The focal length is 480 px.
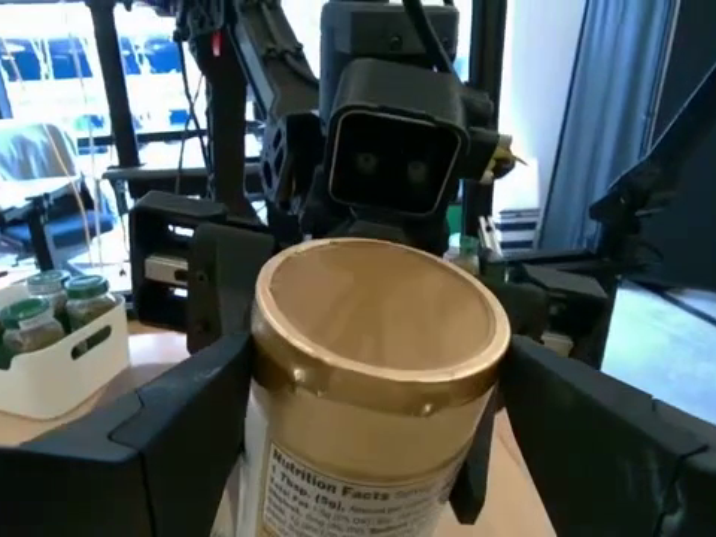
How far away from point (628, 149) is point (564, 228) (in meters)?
0.514

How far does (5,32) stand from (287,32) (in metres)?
3.176

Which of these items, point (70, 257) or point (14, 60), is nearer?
point (70, 257)

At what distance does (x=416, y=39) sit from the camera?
0.212 metres

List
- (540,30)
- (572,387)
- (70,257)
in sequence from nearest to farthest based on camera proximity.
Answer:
(572,387)
(70,257)
(540,30)

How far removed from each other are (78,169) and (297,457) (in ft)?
10.168

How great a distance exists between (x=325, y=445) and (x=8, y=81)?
348.1cm

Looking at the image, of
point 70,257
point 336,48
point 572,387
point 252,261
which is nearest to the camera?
point 572,387

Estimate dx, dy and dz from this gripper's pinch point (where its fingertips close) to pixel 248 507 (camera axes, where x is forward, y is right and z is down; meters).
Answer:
(0.001, -0.030, 0.036)

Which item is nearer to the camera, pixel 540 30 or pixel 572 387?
pixel 572 387

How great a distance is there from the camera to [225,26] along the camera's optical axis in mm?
405

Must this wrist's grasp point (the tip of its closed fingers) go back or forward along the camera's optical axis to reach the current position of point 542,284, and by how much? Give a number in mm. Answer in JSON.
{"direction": "forward", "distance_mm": 66}

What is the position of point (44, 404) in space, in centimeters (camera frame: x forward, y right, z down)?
(45.1, -30.6, 13.3)

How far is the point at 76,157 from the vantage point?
2.694 m

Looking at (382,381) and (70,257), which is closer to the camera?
(382,381)

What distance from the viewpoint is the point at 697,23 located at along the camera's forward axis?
7.162ft

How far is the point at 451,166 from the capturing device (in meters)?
0.173

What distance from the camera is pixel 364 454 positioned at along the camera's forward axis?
0.088 meters

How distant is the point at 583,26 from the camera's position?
8.379 ft

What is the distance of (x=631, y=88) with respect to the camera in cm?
241.3

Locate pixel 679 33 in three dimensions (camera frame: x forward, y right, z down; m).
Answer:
(2.232, 1.437, -1.052)

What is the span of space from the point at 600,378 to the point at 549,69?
2.999m

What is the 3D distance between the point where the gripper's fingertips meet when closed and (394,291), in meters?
0.022

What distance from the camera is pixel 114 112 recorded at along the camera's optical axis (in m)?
0.971

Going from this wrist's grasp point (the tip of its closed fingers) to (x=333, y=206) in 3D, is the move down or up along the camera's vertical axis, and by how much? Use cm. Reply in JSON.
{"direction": "up", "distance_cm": 4.5}

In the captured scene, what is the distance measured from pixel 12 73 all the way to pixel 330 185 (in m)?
3.369

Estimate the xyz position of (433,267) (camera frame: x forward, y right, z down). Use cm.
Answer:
(12.3, 1.9, 0.0)
